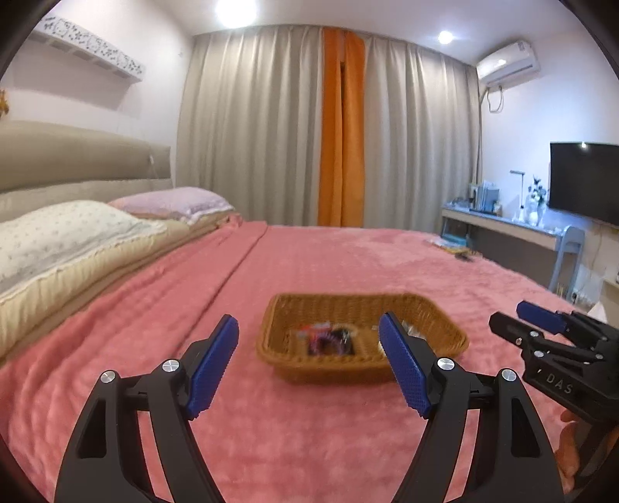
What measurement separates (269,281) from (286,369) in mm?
380

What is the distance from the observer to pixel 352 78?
1.779m

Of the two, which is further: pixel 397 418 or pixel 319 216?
pixel 319 216

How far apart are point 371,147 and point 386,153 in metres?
0.153

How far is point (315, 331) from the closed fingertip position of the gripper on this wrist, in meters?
0.206

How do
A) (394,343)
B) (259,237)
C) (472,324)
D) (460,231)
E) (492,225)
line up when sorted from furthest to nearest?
(460,231), (492,225), (259,237), (472,324), (394,343)

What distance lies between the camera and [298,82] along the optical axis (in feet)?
5.851

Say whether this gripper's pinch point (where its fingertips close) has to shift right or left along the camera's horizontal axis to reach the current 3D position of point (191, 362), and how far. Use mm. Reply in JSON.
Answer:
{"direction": "left", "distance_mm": 44}

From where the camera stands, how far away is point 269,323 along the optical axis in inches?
12.71

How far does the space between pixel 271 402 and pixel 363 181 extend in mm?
2094

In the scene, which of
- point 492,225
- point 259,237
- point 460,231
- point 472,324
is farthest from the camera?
point 460,231

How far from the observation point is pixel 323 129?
6.293ft

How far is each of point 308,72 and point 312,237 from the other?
5.567 ft

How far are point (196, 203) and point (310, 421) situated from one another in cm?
99.8

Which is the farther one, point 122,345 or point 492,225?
point 492,225

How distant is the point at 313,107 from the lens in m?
1.847

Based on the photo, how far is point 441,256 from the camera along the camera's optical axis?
0.932 m

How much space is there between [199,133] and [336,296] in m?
2.215

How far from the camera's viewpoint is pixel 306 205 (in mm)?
2088

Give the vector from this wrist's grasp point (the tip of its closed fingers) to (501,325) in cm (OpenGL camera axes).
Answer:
(15.1, -2.0, -0.6)

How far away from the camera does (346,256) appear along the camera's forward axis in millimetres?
885

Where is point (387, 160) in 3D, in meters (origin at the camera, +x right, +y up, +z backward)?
(0.732, 0.893, -2.022)

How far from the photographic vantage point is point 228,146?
75.94 inches

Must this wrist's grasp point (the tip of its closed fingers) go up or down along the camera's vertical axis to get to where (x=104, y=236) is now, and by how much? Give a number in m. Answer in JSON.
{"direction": "up", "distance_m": 0.083}

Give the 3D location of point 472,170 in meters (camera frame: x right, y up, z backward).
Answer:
(1.758, 0.923, -2.018)

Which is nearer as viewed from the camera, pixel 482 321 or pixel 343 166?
pixel 482 321

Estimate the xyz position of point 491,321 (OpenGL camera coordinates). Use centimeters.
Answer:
(14.7, -5.3, -14.6)
